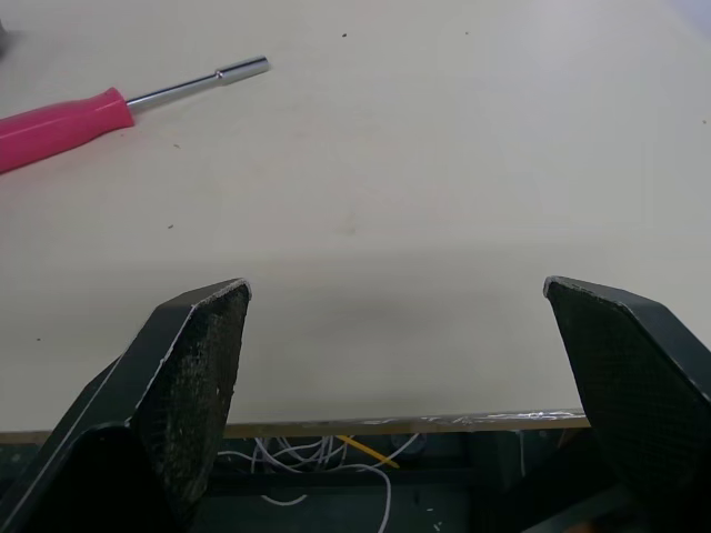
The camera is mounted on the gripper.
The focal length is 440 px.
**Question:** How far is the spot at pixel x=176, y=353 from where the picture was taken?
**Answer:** 6.5cm.

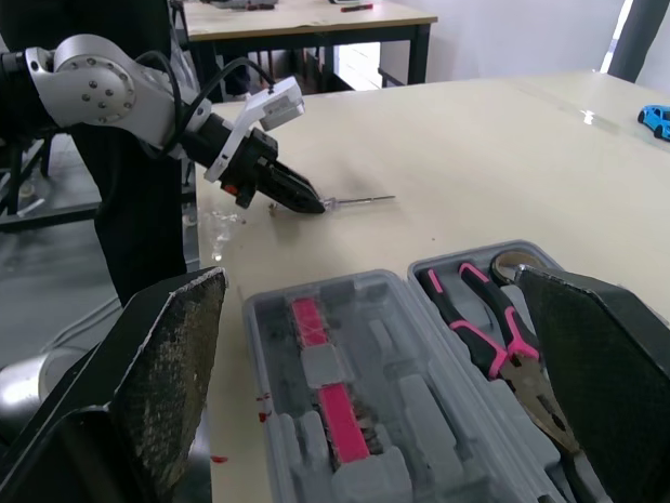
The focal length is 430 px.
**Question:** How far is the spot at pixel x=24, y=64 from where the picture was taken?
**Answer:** 31.2cm.

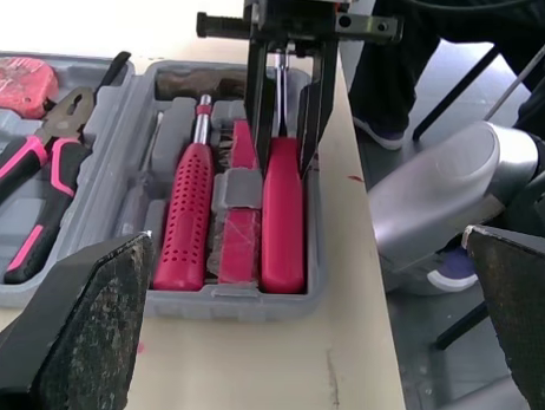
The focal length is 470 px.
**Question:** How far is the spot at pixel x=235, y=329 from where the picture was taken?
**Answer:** 21.7cm.

